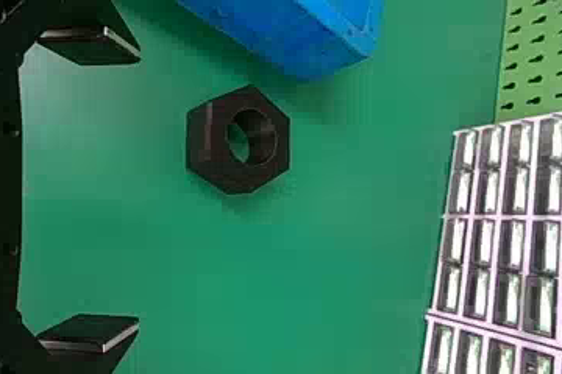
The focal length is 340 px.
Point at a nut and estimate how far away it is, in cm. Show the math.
Position in the image: (244, 108)
Endpoints: (238, 89), (238, 192)
Size in the image = 192 - 89 = 103 px
Real size ≈ 8.9 cm
Distance from the camera = focal length * real size / size in the image = 340 * 8.9 / 103 = 29.4 cm
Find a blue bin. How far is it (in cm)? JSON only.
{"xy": [313, 36], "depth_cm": 30.9}
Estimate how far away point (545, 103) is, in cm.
66.1
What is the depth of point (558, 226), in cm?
44.8
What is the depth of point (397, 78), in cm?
52.1
